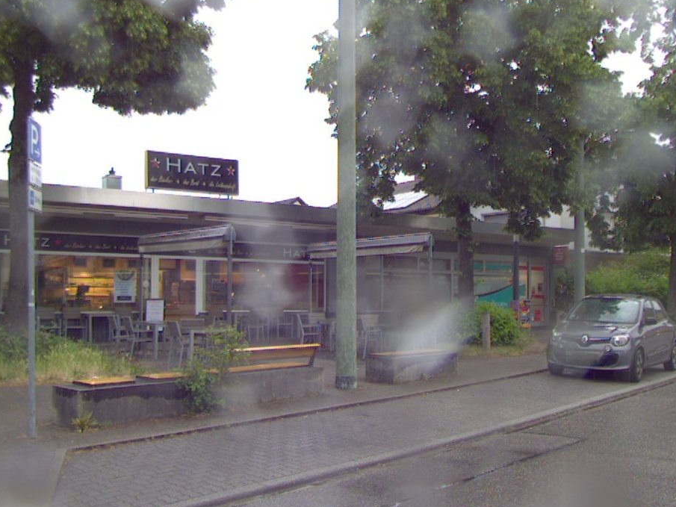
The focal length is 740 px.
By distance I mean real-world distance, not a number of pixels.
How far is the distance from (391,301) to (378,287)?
2.63 feet

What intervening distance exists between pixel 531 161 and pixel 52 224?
12.6 m

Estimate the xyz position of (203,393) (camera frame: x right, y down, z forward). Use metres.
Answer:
(-1.65, 1.66, 8.92)

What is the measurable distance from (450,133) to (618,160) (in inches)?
318

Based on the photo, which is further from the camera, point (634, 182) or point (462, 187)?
point (634, 182)

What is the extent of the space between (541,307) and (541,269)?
1.45 metres

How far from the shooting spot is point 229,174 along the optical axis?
2124cm

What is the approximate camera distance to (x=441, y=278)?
1089 inches

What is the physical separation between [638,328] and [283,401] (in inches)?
296

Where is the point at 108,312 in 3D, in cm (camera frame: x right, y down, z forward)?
(-638, 157, 2009)

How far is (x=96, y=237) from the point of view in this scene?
65.6 ft

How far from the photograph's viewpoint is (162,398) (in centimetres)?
870

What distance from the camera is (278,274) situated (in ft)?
87.3

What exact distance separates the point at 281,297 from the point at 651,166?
1311 centimetres

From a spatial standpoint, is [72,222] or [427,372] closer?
[427,372]

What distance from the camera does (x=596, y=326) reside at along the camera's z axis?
13.8 m

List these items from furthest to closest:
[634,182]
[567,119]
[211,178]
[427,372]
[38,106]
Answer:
1. [634,182]
2. [211,178]
3. [567,119]
4. [38,106]
5. [427,372]

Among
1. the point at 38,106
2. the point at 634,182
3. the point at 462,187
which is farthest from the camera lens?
the point at 634,182

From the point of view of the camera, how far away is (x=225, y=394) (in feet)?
30.6

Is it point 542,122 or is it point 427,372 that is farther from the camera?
point 542,122

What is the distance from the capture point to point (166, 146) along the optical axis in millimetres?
20156

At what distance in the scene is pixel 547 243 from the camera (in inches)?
1206

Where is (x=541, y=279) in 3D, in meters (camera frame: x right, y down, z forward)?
(8.29, 1.05, 30.55)
